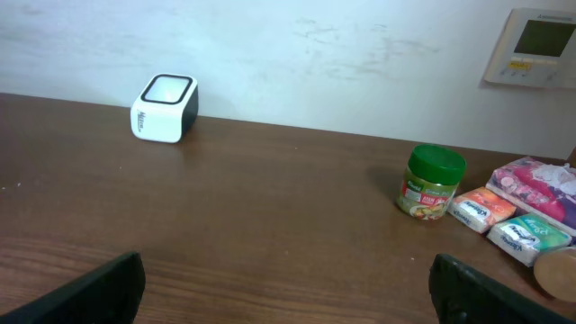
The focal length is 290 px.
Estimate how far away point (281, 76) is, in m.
0.578
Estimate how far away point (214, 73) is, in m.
0.586
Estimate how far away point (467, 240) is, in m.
0.363
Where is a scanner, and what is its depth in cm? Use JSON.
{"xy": [166, 107], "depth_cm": 49.0}
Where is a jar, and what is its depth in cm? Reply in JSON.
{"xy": [433, 183], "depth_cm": 36.0}
